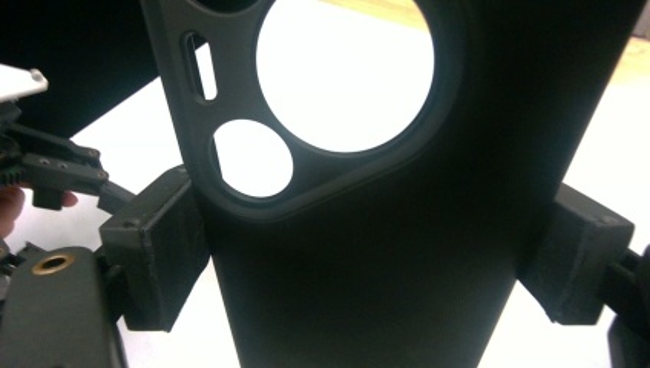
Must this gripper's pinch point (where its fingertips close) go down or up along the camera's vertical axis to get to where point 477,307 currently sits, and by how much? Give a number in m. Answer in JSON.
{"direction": "down", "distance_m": 0.025}

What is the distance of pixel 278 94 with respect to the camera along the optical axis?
389 millimetres

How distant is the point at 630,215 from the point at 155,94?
1.676 ft

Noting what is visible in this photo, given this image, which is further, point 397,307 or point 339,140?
point 339,140

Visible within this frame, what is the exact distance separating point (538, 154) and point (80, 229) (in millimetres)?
403

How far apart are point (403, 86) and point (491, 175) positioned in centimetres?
30.1

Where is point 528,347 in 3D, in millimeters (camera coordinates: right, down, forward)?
(121, 97, 197)

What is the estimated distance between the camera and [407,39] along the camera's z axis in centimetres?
39.2

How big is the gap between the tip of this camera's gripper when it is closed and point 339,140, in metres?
0.220

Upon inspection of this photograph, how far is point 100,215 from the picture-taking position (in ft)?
1.119

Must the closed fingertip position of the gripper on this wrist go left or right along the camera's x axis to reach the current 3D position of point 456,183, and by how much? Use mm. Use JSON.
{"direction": "right", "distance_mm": 18}

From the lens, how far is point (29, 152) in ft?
0.749

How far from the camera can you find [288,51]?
0.434m

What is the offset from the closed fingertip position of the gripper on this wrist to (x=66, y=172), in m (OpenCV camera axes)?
(-0.185, -0.014, 0.113)

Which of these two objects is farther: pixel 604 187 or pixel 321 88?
pixel 321 88

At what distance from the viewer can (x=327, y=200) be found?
7.3 cm

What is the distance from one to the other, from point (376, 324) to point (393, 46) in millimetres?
367

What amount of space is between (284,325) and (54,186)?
0.225 meters

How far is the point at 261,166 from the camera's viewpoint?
0.329 meters

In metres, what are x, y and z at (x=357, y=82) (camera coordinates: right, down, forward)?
(0.037, -0.113, 0.369)

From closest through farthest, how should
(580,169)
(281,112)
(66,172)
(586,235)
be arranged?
(586,235)
(66,172)
(580,169)
(281,112)

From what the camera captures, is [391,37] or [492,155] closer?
[492,155]

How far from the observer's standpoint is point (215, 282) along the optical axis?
0.270 m

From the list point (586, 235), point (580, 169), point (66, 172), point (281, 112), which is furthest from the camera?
point (281, 112)

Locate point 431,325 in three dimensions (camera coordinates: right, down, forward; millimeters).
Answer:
(28, 37, 87)

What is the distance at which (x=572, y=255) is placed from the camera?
67 millimetres

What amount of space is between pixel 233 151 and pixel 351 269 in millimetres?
295
